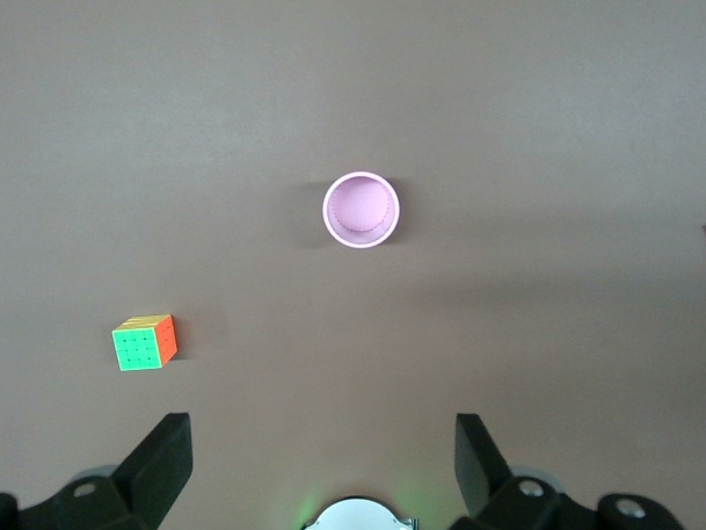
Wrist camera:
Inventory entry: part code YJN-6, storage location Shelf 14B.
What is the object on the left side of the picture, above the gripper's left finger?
A multicoloured puzzle cube
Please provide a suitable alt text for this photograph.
Two small, colourful objects rest on a plain greyish surface in front of an open black gripper.
Give me the depth of the spot at pixel (295,244).
Roughly 63.5 cm.
Where along the depth axis is the pink cup at (361,209), counting from the camera?
Roughly 61.7 cm.
The spot at pixel (269,376) to the spot at pixel (106,342), how far?
Roughly 24.9 cm.
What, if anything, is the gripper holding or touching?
The gripper is not holding or touching any object.
Which is farther out, the spot at pixel (464,493) or the spot at pixel (106,342)?
The spot at pixel (106,342).
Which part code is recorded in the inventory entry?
YJN-6
